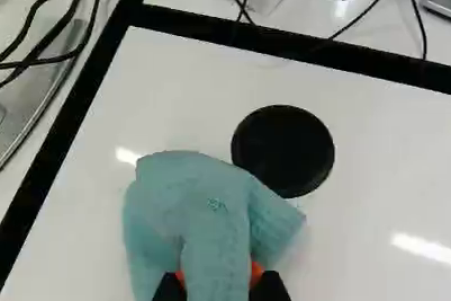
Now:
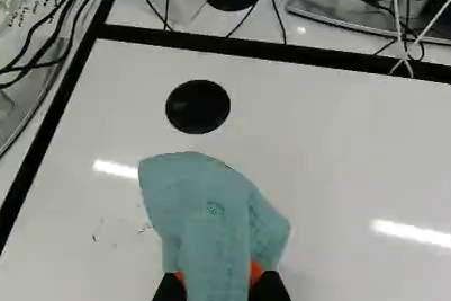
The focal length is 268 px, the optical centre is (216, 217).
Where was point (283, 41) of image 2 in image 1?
[422, 54]
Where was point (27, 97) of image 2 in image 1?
[25, 104]
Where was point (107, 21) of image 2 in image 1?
[146, 1]
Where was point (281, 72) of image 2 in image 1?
[416, 105]
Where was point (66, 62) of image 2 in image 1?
[82, 58]
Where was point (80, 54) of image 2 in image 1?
[102, 48]
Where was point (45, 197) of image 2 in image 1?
[37, 283]
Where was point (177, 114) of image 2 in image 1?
[249, 160]
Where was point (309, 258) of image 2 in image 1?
out of view
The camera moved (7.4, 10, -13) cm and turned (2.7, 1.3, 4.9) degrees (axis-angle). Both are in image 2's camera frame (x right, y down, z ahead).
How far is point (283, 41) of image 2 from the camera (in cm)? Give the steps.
Same point in image 1: (422, 54)
Lens distortion: small
Corrected for the turn = (422, 54) rotated by (-2.7, -1.3, -4.9) degrees = (394, 57)
Parallax in x = 394 − 283 = 111 px
Pixels from centre = 394 − 216 = 178 px
Depth = (focal length × move right − pixels from centre × move ahead) ÷ parallax = (268 × 7.4 − 178 × (-13)) ÷ 111 = (1983.2 − (-2314)) ÷ 111 = 4297.2 ÷ 111 = 38.7 cm
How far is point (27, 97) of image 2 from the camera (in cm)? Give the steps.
Same point in image 1: (25, 104)
Lens distortion: small
Corrected for the turn = (25, 104) rotated by (-2.7, -1.3, -4.9) degrees = (11, 134)
Parallax in y = 134 − 97 = 37 px
Pixels from centre = 134 − 217 = -83 px
Depth = (focal length × move down − pixels from centre × move ahead) ÷ parallax = (268 × 10 − (-83) × (-13)) ÷ 37 = (2680 − 1079) ÷ 37 = 1601 ÷ 37 = 43.3 cm
